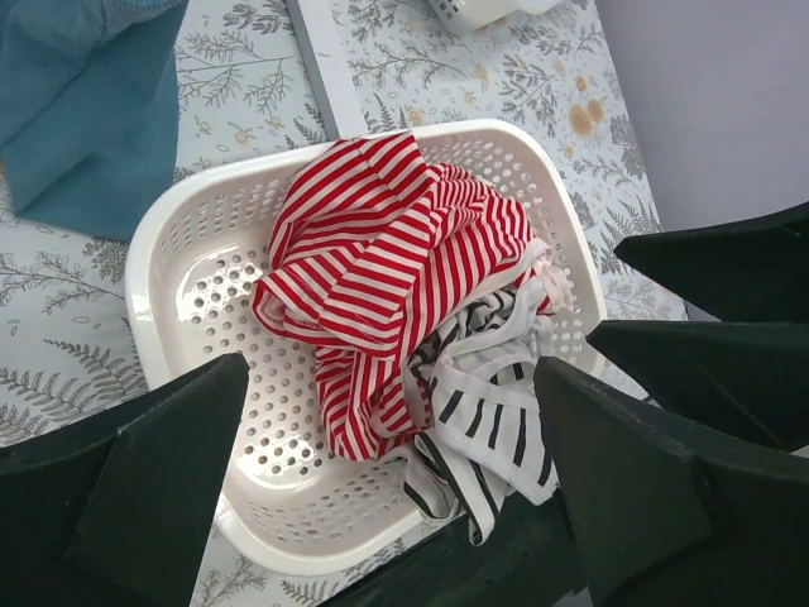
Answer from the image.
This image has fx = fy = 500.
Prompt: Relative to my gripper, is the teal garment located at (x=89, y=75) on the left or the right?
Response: Left.

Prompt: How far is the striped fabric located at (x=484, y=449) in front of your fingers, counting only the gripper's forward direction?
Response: 1.5 inches.

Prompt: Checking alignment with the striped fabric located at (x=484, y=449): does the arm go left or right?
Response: Right.

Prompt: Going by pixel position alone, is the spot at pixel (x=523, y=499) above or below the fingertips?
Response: Below.

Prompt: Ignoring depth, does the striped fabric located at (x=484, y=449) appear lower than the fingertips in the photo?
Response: Yep.

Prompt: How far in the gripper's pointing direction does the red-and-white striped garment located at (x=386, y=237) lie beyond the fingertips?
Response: 5.2 inches.

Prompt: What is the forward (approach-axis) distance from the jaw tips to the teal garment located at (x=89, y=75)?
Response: 7.6 inches.

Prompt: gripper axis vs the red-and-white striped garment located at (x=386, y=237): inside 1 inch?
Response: Nope.

